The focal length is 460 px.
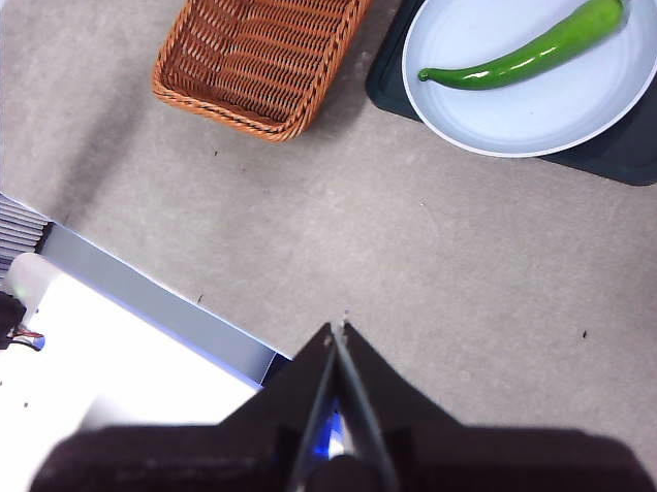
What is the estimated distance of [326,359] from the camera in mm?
105

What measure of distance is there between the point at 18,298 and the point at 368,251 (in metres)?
0.49

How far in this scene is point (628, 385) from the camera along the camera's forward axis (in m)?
0.33

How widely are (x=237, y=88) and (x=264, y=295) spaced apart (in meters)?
0.23

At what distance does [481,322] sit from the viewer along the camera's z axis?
0.37 m

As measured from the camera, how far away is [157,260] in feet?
1.67

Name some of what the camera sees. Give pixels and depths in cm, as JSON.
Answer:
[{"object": "plate", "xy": [576, 112], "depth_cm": 37.2}, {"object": "black tray", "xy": [390, 92], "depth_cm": 44.3}]

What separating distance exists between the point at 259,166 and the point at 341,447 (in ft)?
1.14

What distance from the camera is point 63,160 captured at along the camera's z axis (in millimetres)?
593

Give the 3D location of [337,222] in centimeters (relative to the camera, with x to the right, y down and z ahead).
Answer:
(0.8, -2.3, 44.0)

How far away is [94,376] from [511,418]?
1.481ft

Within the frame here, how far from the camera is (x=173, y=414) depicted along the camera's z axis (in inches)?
19.87

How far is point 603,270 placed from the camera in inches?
13.79

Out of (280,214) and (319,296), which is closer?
(319,296)

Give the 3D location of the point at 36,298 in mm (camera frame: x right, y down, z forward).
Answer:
(-378, 68, 614)

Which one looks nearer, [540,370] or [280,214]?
[540,370]

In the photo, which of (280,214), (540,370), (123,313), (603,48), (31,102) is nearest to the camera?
(540,370)

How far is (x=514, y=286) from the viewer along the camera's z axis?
0.37 meters
